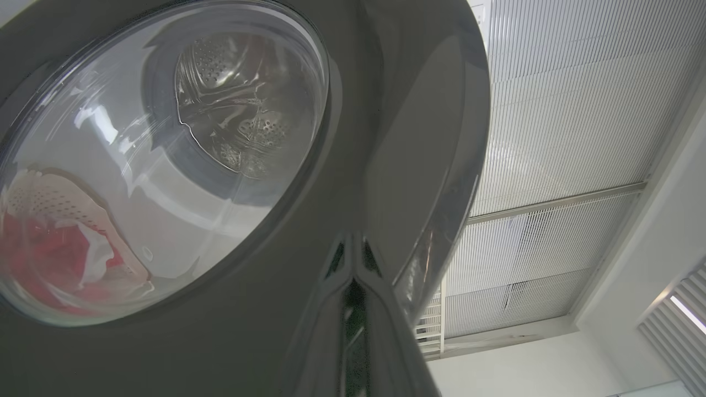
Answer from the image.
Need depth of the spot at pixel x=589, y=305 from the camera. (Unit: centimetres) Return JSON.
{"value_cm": 250}
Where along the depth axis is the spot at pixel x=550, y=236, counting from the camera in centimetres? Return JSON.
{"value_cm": 213}
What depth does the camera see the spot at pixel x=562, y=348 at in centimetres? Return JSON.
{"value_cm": 252}
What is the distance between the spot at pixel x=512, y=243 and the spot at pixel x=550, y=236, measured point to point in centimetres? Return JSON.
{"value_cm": 31}
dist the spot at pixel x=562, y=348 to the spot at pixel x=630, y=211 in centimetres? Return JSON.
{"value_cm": 145}
